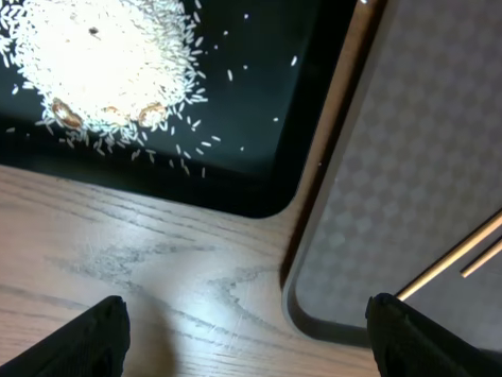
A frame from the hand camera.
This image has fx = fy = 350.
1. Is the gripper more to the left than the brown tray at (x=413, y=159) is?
Yes
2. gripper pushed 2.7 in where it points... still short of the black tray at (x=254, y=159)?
Yes
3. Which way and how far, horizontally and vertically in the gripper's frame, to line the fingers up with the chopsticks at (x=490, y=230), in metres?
Aligning the claw with the chopsticks at (x=490, y=230) in the gripper's own frame takes 0.212 m to the right and 0.088 m down.
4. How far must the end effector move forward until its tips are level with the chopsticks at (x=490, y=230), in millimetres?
180 mm from the fingertips.
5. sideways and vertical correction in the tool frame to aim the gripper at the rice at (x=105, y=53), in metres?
Aligning the claw with the rice at (x=105, y=53) in the gripper's frame takes 0.088 m to the left and 0.055 m up.
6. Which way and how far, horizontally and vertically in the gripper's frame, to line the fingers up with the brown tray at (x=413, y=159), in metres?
You'd move 0.131 m to the right and 0.023 m down.
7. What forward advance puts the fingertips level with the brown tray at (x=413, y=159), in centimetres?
It's 18.1 cm.
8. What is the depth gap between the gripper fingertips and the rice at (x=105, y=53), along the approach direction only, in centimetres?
Around 16.2 cm forward.
